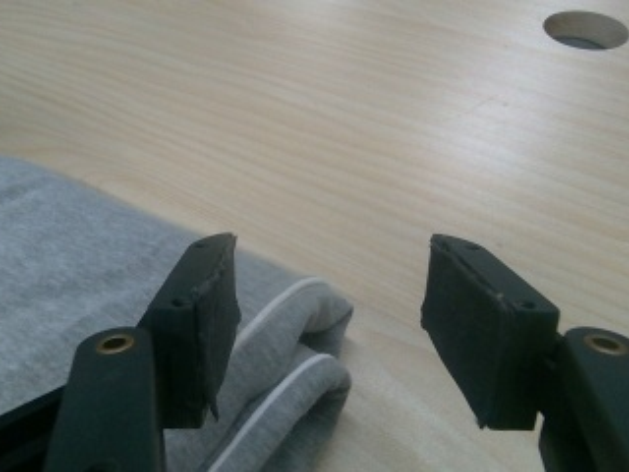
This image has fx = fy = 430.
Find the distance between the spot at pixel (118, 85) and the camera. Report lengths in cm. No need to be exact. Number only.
27

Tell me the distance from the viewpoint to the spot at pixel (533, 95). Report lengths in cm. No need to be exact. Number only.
25

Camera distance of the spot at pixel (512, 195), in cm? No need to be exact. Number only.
20

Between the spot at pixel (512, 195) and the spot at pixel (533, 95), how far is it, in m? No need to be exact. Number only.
0.08

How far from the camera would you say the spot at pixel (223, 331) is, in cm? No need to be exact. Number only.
8

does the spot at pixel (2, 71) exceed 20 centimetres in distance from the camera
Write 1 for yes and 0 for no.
1

